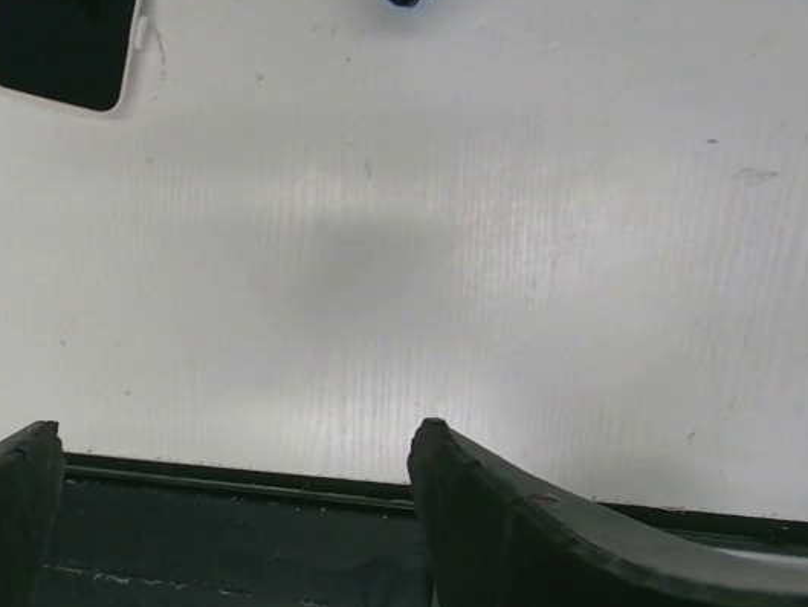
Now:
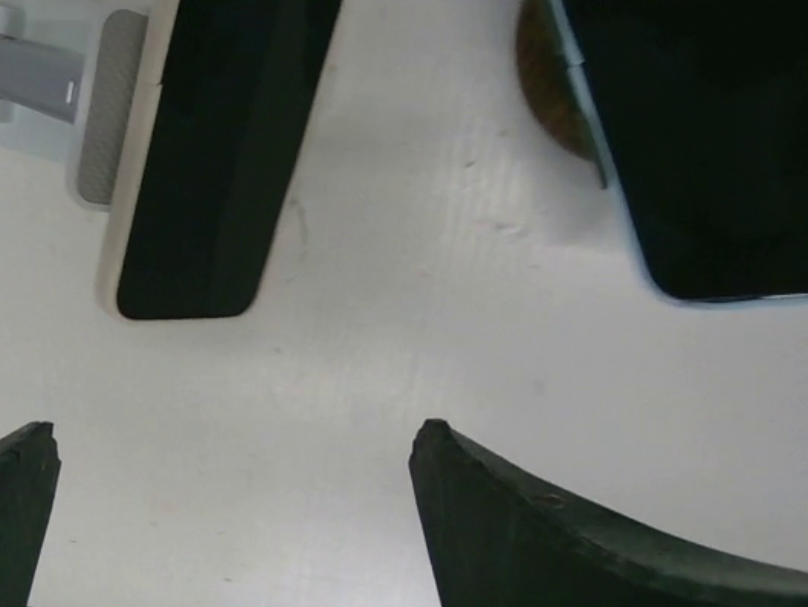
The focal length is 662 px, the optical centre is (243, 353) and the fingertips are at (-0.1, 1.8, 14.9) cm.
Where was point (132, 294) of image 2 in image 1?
out of view
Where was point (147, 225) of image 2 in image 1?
out of view
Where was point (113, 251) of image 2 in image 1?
out of view
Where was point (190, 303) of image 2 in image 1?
[52, 81]
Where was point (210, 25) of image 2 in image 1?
out of view
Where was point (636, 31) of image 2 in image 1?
out of view
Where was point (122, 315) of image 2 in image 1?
out of view
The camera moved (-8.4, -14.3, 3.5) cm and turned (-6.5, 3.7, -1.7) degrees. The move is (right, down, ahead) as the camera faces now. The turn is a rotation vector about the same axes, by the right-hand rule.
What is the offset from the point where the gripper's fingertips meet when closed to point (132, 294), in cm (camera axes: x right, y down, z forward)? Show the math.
Same point in image 1: out of view, so can't triangulate
Depth by eye: about 22.8 cm
Right of the camera = (x - centre x) * depth / focal length = (132 - 243) * 22.8 / 662 = -3.8 cm
Down from the camera = (y - centre y) * depth / focal length = (294 - 353) * 22.8 / 662 = -2.0 cm
From the fingertips = (right, down, depth) - fingertips = (-3.8, -2.0, 22.8) - (-0.1, 1.8, 14.9) = (-3.7, -3.8, 7.9) cm
Between the fingers? no
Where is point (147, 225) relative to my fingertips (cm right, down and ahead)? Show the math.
Same point in image 1: out of view, so can't triangulate
Depth by eye: about 22.0 cm
Right of the camera = (x - centre x) * depth / focal length = (147 - 243) * 22.0 / 662 = -3.2 cm
Down from the camera = (y - centre y) * depth / focal length = (225 - 353) * 22.0 / 662 = -4.3 cm
From the fingertips = (right, down, depth) - fingertips = (-3.2, -4.3, 22.0) - (-0.1, 1.8, 14.9) = (-3.1, -6.1, 7.1) cm
Between the fingers? no
